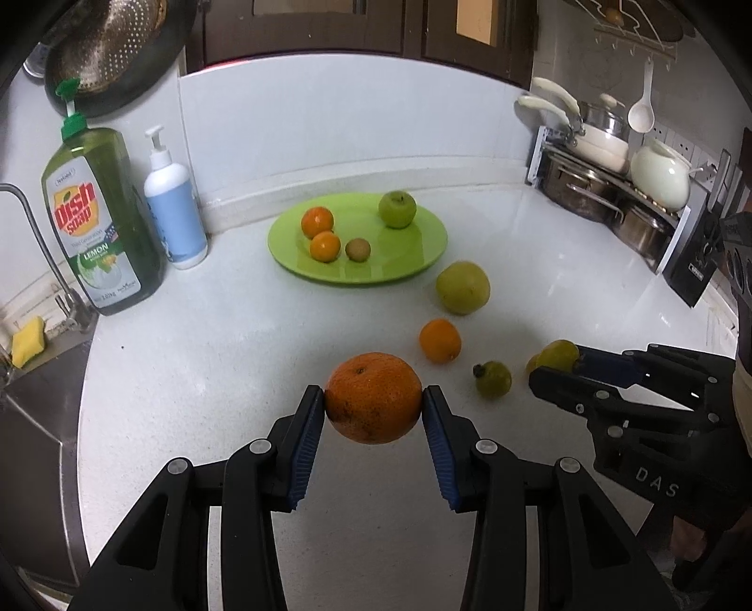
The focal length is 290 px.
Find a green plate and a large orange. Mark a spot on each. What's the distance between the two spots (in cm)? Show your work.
Green plate: at (400, 253), depth ≈ 33.0 cm
Large orange: at (372, 397), depth ≈ 10.5 cm
Offset in the image plane ≈ 11.1 cm
Depth offset = 33.0 - 10.5 = 22.5 cm
Straight-line distance = √(offset in the image plane² + depth offset²) = √(11.1² + 22.5²) = 25.1 cm
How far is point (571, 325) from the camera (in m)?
0.265
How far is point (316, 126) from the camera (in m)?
0.351
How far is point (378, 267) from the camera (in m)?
0.302
